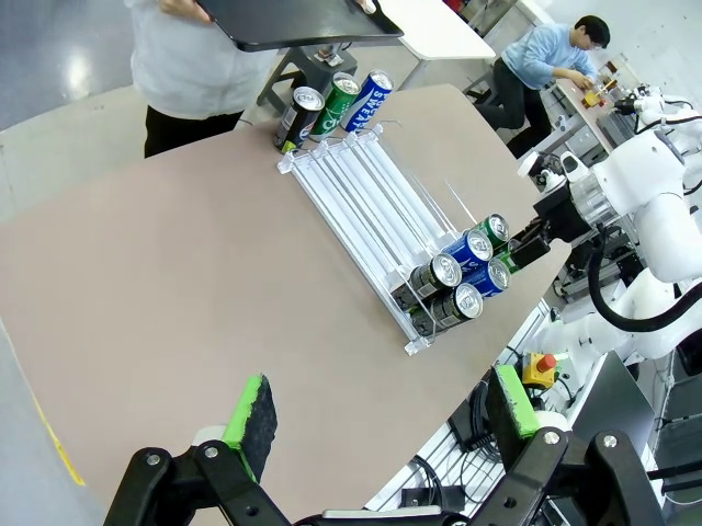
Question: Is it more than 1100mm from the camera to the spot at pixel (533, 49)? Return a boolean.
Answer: True

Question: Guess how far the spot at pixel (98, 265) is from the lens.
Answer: Roughly 449mm from the viewpoint.

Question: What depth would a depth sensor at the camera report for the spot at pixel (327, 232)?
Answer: 635mm.

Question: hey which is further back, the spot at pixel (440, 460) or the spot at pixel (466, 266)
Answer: The spot at pixel (440, 460) is more distant.

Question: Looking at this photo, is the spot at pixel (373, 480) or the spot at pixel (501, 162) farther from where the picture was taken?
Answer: I'd go with the spot at pixel (501, 162).

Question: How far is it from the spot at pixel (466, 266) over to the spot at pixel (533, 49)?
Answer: Around 2125mm, point to point.

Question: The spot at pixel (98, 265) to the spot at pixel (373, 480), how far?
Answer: Somewhere around 478mm.

